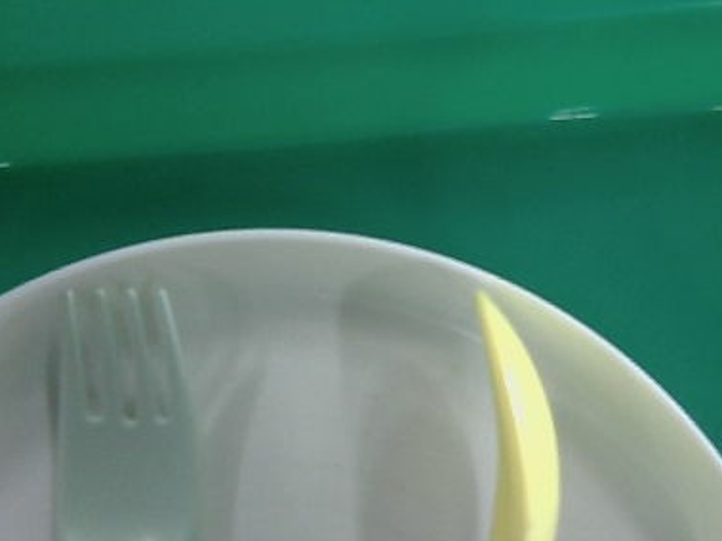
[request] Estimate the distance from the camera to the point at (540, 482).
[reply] 5.9 in.
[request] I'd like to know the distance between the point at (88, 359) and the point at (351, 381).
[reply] 1.8 in.
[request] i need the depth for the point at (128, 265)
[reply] 6.0 in.
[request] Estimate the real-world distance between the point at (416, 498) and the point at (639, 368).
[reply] 1.9 in.
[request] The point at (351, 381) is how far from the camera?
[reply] 6.4 in.
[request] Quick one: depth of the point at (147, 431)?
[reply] 6.4 in.
